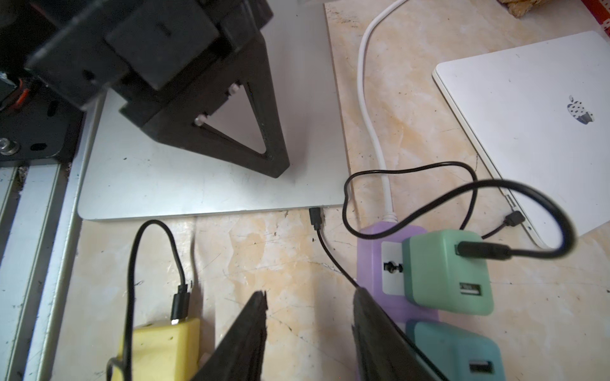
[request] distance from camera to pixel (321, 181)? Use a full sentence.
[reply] Measured from the camera, pixel (321, 181) is 0.191 meters away.
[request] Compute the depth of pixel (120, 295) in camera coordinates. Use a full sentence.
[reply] Pixel (120, 295) lies at roughly 0.156 meters from the camera.
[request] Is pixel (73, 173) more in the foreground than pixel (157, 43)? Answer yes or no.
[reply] no
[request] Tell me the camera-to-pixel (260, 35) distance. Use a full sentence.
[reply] The z-distance from the camera to pixel (260, 35) is 0.097 meters.
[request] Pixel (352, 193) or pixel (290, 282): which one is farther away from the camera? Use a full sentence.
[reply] Between pixel (352, 193) and pixel (290, 282), the more distant from the lens is pixel (352, 193).
